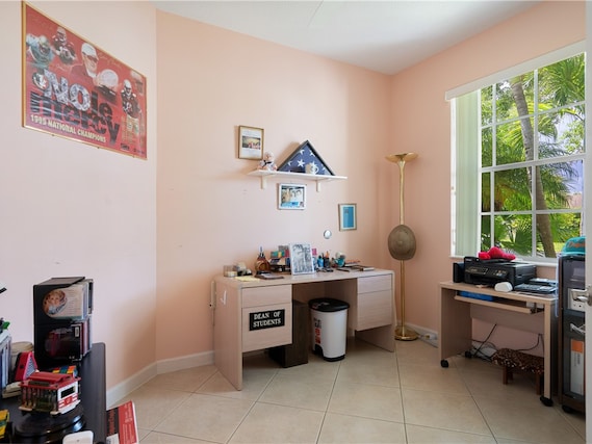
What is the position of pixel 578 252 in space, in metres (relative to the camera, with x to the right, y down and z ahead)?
(1.78, 0.19, 2.10)

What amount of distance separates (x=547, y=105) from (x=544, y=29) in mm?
560

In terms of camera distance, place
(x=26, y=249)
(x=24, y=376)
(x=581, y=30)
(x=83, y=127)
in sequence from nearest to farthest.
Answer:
1. (x=24, y=376)
2. (x=26, y=249)
3. (x=83, y=127)
4. (x=581, y=30)

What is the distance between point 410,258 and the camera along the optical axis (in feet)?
11.0

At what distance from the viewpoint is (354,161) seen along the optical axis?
3509 mm

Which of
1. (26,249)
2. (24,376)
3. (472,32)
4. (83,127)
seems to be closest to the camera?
(24,376)

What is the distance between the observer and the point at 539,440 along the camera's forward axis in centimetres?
177

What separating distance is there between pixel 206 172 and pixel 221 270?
85 centimetres

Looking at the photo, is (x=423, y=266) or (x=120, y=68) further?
(x=423, y=266)

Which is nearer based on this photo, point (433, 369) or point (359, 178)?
point (433, 369)

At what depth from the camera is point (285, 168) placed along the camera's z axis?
2957mm

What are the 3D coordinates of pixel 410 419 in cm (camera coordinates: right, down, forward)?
(68, 118, 194)

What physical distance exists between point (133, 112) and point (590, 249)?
2.61 meters

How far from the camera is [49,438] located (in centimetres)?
75

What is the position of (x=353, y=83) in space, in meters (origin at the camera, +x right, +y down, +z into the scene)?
(0.62, -1.50, 3.49)

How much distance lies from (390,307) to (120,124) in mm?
2664

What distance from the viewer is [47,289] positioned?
1163mm

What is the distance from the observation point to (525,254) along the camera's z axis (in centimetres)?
277

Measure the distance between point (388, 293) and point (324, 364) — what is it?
855 millimetres

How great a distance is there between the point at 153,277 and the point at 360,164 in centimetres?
238

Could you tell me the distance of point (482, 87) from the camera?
9.49 ft

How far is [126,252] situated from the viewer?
7.12 ft
